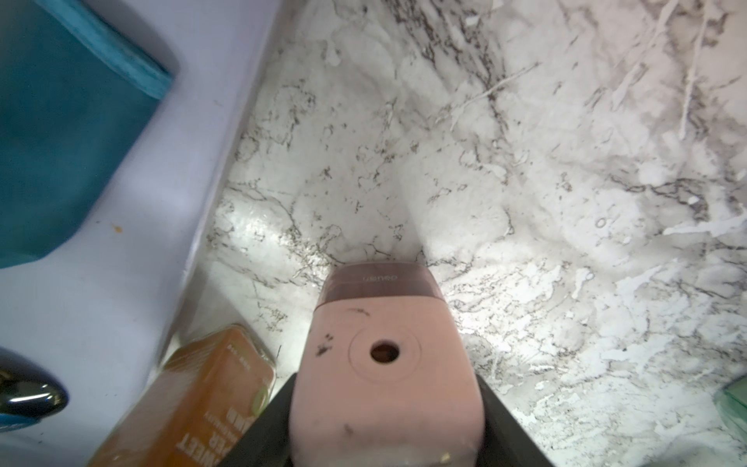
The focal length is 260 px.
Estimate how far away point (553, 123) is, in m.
0.11
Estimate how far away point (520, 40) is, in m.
0.10
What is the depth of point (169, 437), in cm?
9.3
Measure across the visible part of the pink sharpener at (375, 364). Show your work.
Physical size ≈ 4.8 cm
Endpoints: (300, 364), (470, 364)
Size in the image = 470 - 300 = 170 px
